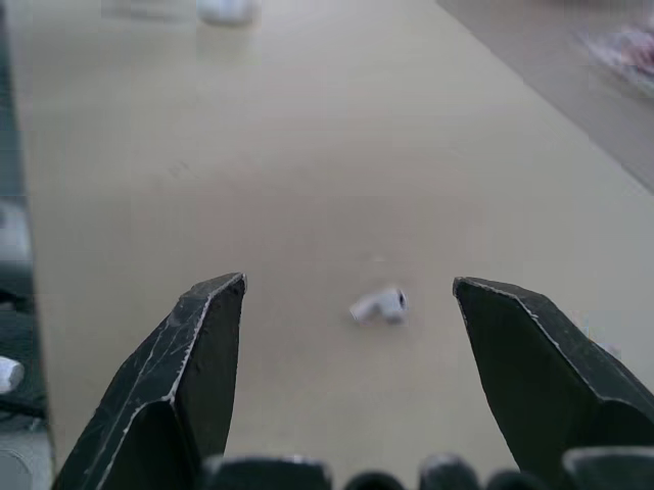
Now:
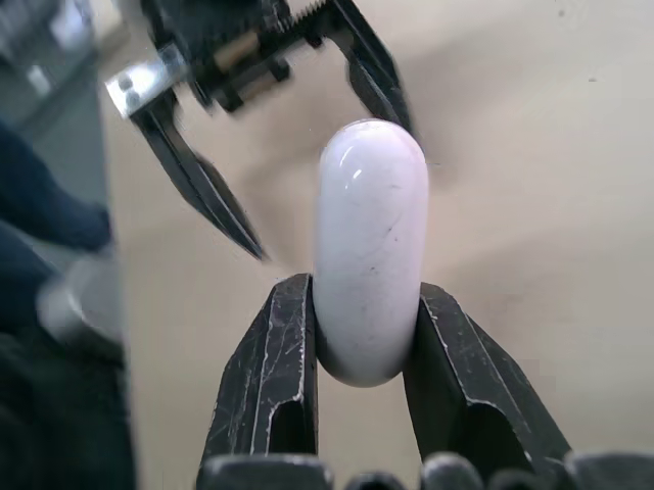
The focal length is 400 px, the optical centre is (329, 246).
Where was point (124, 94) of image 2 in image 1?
out of view
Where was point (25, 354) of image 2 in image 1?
out of view
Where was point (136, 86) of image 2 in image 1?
out of view
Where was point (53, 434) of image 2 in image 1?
out of view
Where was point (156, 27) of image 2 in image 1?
out of view
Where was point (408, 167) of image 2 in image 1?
out of view
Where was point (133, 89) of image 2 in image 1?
out of view
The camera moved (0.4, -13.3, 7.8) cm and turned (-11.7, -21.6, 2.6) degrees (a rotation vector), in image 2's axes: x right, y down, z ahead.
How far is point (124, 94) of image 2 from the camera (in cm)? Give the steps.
Match in image 1: out of view, so can't triangulate
Depth ≈ 15.3 cm
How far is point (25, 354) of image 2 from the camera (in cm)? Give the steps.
Match in image 1: out of view, so can't triangulate
Depth ≈ 28.5 cm
